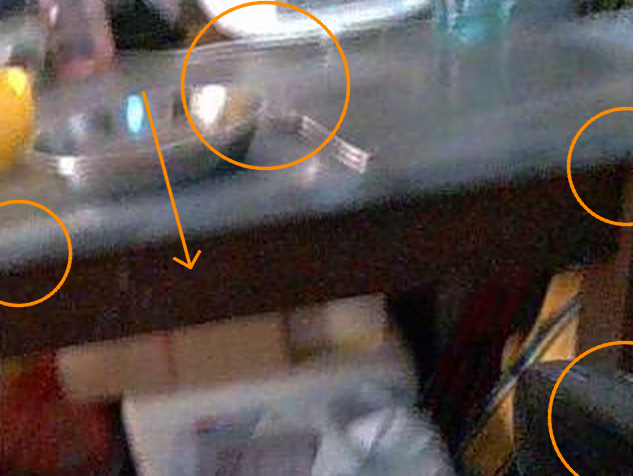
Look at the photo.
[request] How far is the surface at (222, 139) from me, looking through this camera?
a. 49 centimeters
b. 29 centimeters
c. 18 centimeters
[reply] a.
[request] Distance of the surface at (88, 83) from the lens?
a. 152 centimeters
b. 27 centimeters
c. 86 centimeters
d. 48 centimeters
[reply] c.
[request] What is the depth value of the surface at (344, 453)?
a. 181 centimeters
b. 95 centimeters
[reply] b.
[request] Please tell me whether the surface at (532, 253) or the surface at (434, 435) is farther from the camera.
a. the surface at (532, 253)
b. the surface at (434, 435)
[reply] b.
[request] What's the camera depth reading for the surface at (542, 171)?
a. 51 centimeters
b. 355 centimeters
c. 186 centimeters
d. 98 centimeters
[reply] a.
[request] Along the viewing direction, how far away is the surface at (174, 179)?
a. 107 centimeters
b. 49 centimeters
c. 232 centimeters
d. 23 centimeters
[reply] b.
